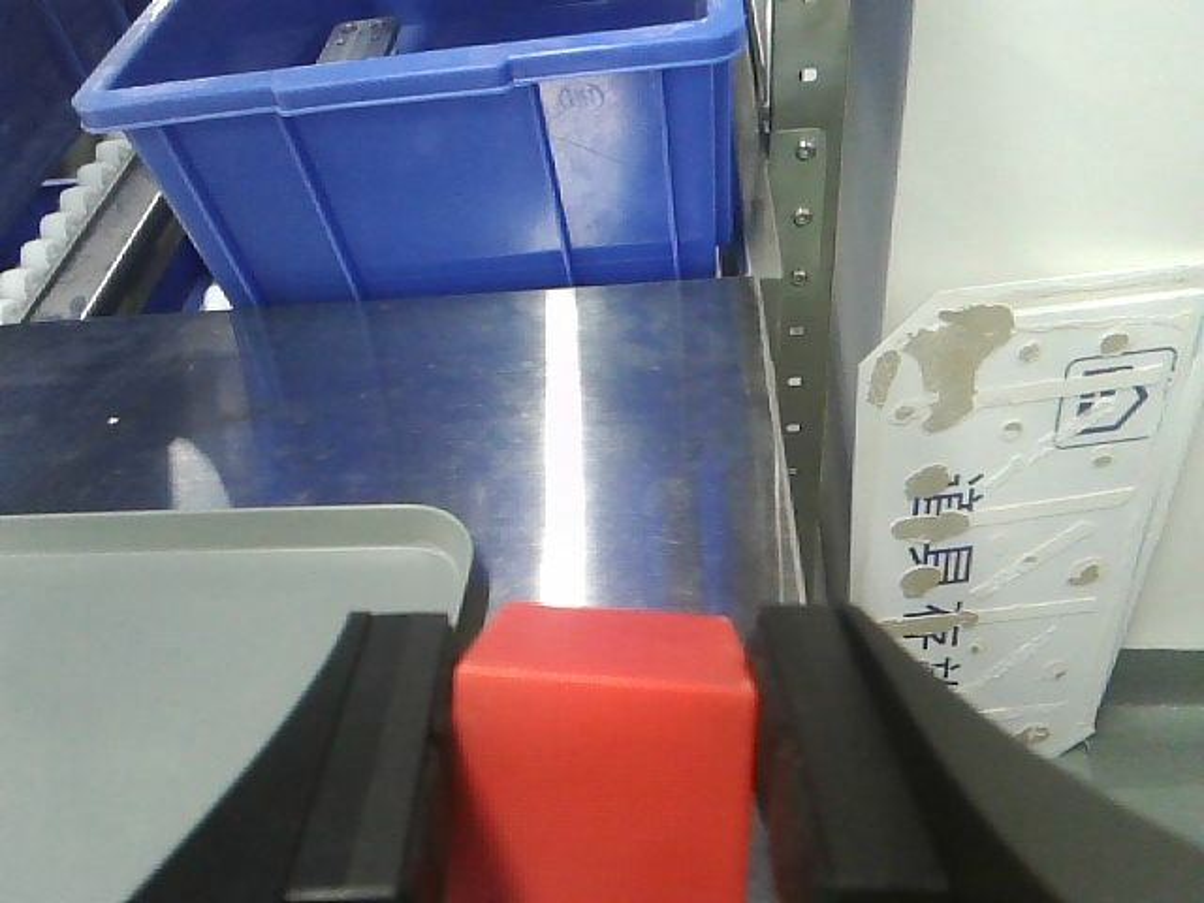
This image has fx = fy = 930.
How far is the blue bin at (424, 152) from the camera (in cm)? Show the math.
True size ~ 31.6 cm
Endpoints: (140, 152), (730, 152)
Size in the image = 730 - 140 = 590 px
Depth = focal length * true size / size in the image = 930 * 31.6 / 590 = 49.8 cm
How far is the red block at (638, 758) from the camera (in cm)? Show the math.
True size ~ 3.2 cm
Endpoints: (455, 752), (751, 763)
Size in the image = sqrt((751 - 455)**2 + (763 - 752)**2) = 296 px
Depth = focal length * true size / size in the image = 930 * 3.2 / 296 = 10.1 cm
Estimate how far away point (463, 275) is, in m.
0.554
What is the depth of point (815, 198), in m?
0.667
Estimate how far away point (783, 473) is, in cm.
41.0
